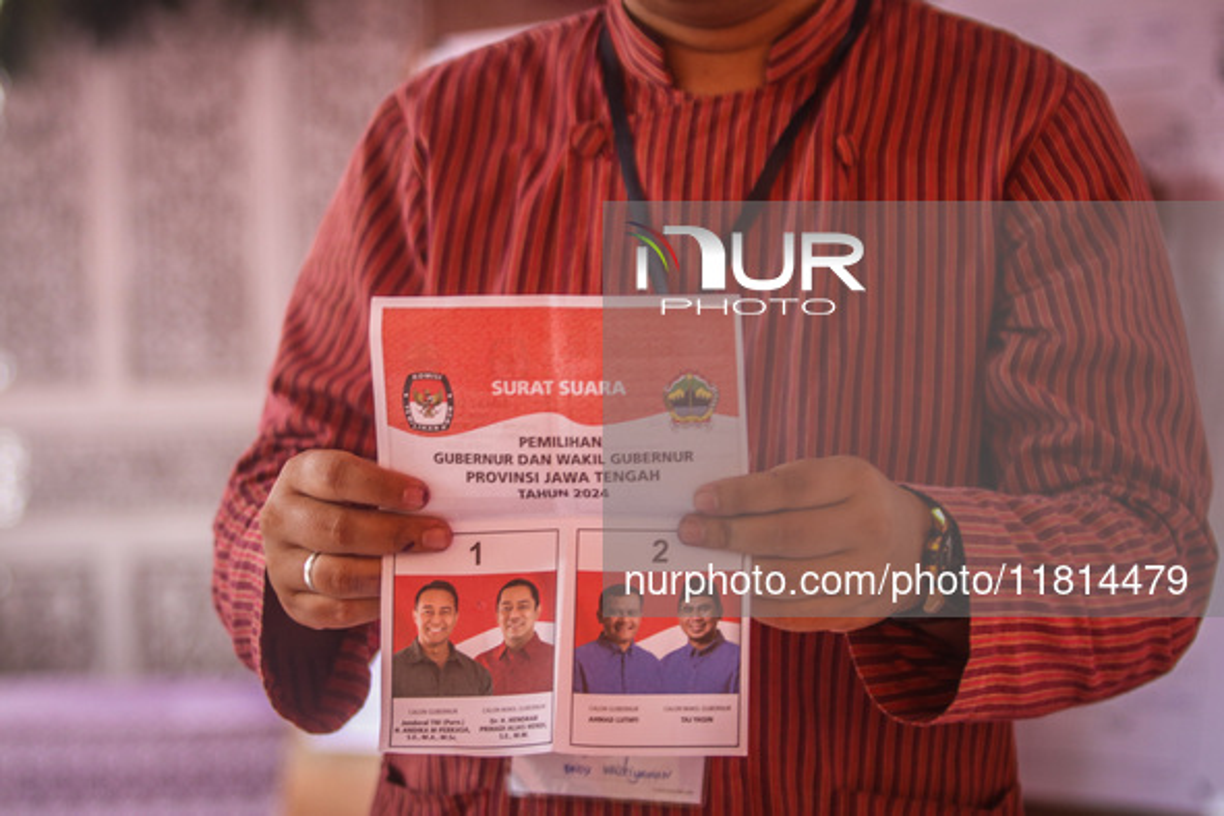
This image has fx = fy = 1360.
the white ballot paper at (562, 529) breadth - 18 cm
